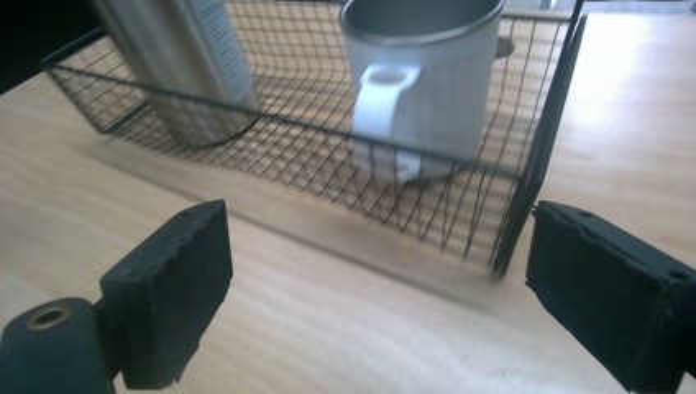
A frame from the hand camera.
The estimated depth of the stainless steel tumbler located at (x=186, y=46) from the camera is twenty-five centimetres.
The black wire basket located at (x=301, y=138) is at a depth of thirty centimetres.
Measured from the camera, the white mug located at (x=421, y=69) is seventeen centimetres away.
